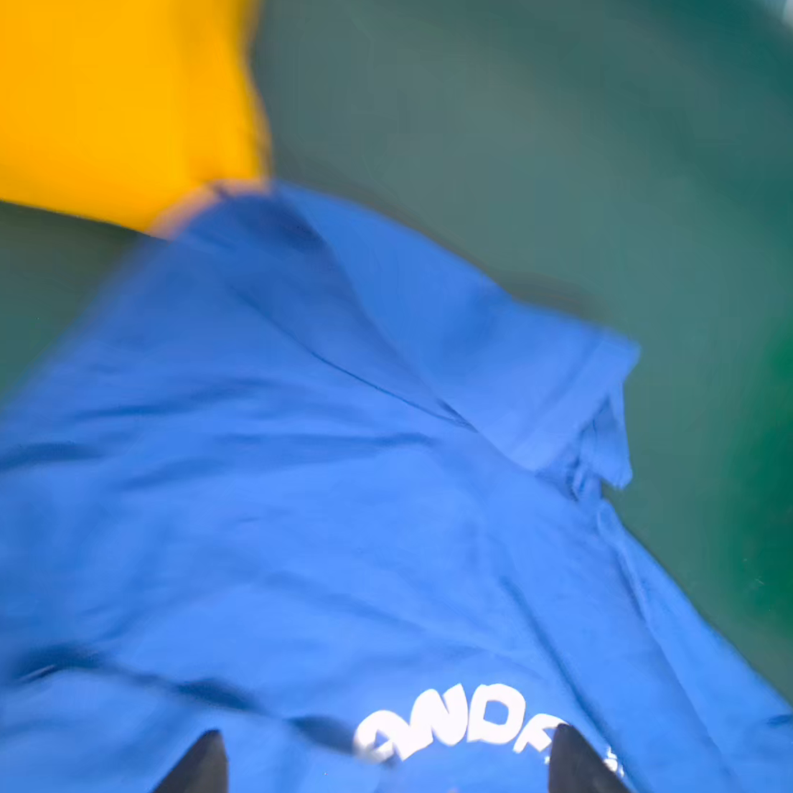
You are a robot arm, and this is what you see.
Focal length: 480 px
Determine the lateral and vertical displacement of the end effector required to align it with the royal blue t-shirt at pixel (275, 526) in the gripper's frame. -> 49 millimetres to the left / 43 millimetres down.
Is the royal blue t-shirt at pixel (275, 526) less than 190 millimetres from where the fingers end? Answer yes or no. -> Yes.
